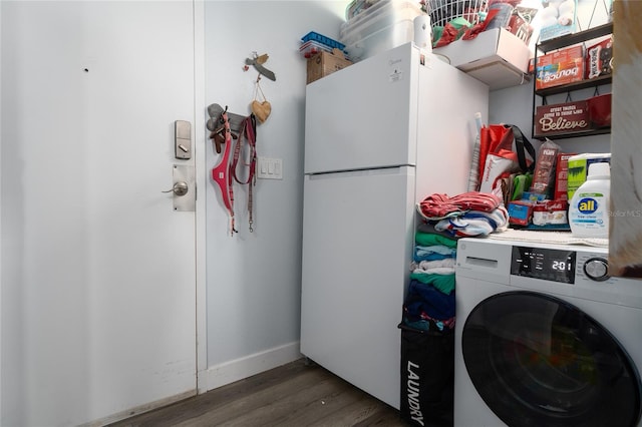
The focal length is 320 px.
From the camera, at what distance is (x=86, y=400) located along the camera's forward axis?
4.20 feet

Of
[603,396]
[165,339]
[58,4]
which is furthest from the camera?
[165,339]

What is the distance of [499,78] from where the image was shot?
1.66 m

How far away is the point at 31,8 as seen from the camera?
1.14 metres

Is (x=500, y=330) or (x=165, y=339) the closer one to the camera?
(x=500, y=330)

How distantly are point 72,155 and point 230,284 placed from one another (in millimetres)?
871

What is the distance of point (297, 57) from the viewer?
6.13 ft

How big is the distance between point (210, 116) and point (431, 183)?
1.08m

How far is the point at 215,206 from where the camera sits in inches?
62.6

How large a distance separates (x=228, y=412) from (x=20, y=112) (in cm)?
142

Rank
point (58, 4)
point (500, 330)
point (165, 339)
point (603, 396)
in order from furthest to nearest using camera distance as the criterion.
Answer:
point (165, 339)
point (58, 4)
point (500, 330)
point (603, 396)

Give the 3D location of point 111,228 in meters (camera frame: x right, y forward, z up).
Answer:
(-0.86, 1.31, -0.06)

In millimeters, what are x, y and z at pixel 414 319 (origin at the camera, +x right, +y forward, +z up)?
(359, 1229, -405)

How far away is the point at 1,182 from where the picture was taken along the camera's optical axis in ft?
3.63

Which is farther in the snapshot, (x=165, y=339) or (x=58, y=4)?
(x=165, y=339)

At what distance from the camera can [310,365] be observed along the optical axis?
1.84 meters

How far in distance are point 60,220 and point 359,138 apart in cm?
125

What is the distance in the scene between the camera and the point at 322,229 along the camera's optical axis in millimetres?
1673

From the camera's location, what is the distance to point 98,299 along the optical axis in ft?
4.24

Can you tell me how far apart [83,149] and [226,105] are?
0.64 m

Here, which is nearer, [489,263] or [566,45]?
[489,263]

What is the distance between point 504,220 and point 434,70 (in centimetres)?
70

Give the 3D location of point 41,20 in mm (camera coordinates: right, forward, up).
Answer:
(-1010, 1159, 698)
